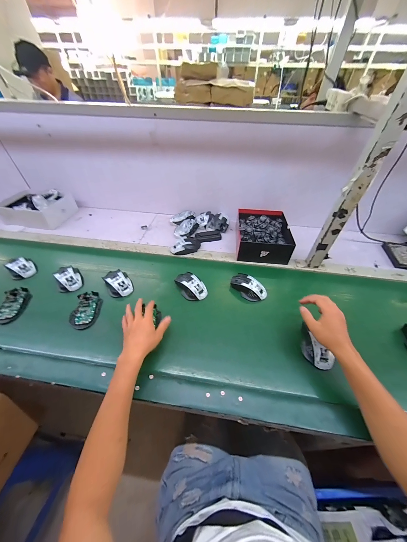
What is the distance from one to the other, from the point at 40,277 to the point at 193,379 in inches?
23.61

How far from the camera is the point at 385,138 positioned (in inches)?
16.15

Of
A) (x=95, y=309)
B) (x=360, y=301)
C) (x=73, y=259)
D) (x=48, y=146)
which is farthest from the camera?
(x=48, y=146)

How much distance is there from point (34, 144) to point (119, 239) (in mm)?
656

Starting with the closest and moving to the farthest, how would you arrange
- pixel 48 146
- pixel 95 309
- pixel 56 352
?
pixel 56 352, pixel 95 309, pixel 48 146

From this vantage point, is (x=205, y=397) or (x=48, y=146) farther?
(x=48, y=146)

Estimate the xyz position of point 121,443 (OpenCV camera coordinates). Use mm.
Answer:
(-144, 301, 339)

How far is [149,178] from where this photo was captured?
1308 mm

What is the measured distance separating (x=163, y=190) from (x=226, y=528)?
1.49 metres

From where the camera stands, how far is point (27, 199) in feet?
2.83

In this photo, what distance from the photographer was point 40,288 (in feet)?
1.98

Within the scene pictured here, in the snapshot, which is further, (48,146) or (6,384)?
(48,146)

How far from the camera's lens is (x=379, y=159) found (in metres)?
0.44

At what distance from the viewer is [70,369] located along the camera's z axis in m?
0.44

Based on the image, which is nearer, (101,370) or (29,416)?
(101,370)

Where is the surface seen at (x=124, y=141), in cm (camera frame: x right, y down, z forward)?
(-46.3, -75.8, 113.8)

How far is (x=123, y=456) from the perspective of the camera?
33.6 centimetres

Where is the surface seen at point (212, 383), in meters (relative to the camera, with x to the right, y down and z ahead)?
(0.019, 0.251, 0.432)

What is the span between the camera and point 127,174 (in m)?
1.24

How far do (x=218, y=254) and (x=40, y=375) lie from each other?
1.947 feet

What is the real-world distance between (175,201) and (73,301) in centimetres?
102.7

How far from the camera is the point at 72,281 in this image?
0.61m

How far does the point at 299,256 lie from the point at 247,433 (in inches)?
24.08
